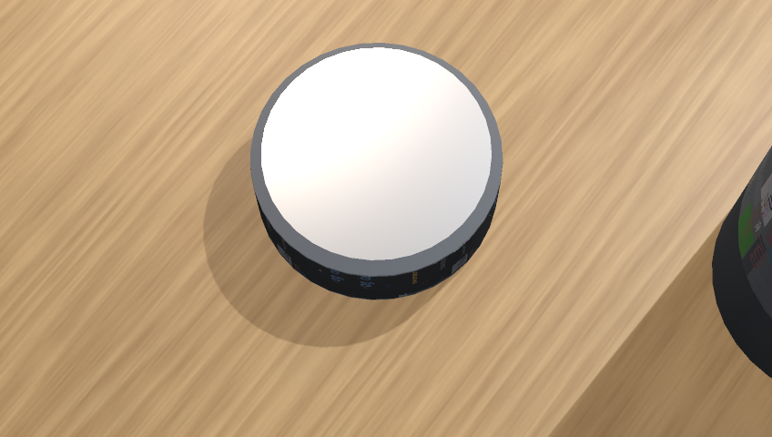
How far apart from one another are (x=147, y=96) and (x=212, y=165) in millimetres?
37

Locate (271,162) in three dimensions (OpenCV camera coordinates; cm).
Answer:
(-3.8, -1.9, 46.4)

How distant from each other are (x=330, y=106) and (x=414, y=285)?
66 millimetres

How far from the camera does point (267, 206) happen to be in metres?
0.461

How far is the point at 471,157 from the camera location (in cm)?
46.4

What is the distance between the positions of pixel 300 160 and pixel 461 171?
0.175 ft

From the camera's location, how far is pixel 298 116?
47.0 centimetres

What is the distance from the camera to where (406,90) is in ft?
1.552

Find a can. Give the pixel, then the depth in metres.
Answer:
(376, 170), 0.463 metres

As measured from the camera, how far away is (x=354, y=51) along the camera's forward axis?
18.83 inches

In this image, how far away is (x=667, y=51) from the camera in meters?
0.517

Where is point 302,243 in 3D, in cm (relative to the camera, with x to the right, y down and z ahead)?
(-2.7, 0.8, 45.6)

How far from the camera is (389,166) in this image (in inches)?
18.25

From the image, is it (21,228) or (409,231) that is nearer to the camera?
(409,231)

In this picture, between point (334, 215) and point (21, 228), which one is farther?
point (21, 228)

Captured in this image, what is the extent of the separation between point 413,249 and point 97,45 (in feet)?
0.501

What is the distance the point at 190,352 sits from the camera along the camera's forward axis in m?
0.478
